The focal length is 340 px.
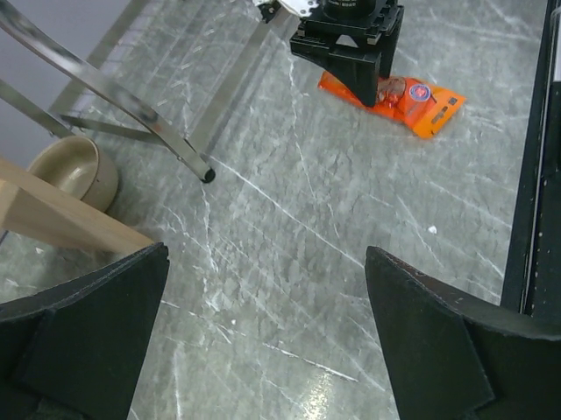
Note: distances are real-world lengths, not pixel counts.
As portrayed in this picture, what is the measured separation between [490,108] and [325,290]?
294mm

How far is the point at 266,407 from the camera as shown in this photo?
34.7cm

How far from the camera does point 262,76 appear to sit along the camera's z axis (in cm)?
54.1

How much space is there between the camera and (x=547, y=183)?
352 mm

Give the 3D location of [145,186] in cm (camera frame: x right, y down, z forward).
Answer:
(-20.4, -3.9, 51.9)

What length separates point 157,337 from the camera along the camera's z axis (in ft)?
1.357

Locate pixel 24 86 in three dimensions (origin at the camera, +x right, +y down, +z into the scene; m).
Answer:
(-0.381, -0.188, 0.506)

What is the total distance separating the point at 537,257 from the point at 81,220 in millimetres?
458

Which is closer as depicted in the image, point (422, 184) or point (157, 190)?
point (422, 184)

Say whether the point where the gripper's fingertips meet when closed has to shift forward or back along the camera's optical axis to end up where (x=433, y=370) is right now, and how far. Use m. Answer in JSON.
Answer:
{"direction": "back", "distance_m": 0.066}

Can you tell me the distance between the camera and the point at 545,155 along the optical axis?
1.195 ft

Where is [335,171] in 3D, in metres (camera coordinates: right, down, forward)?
(0.070, -0.051, 0.433)

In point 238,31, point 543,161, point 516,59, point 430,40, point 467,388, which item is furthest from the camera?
point 238,31

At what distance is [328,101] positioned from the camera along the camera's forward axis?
0.482 metres

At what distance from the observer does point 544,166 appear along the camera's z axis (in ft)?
1.179

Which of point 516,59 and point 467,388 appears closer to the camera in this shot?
point 467,388

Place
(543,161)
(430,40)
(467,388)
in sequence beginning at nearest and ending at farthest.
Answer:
(467,388) → (543,161) → (430,40)

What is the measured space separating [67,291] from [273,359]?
309mm

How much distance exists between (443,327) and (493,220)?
33.5 cm

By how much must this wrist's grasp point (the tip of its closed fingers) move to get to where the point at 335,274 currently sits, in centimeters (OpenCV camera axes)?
(6.8, 5.1, 23.2)

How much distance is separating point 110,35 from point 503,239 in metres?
0.698

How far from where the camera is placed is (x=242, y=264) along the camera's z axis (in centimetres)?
41.9

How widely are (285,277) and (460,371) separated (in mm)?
330

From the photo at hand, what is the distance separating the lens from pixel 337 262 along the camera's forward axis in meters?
0.386

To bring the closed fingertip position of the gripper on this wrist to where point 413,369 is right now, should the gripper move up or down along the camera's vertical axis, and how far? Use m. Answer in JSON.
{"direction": "down", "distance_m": 0.027}

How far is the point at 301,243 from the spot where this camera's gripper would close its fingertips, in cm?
26.1
